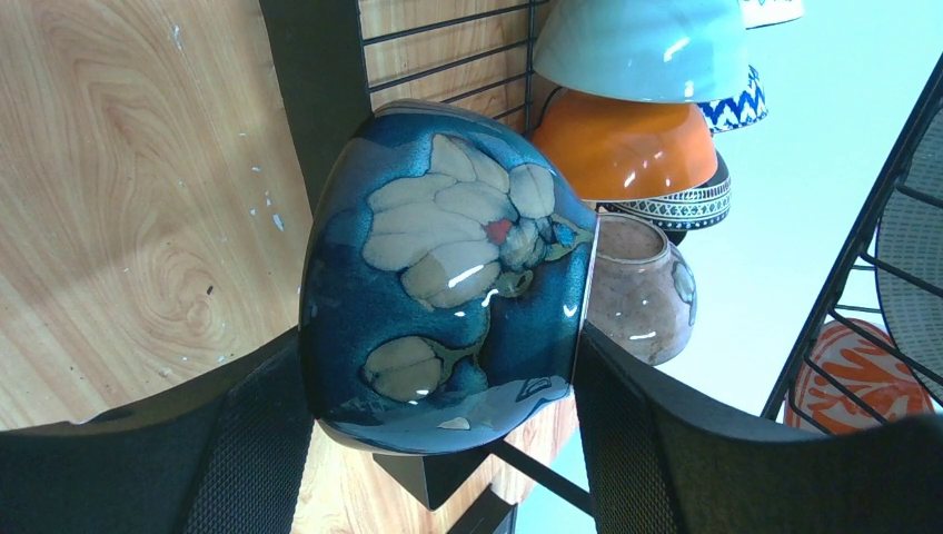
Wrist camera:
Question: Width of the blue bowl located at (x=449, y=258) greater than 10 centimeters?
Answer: No

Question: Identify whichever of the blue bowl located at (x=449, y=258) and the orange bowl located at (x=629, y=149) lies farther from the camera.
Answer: The orange bowl

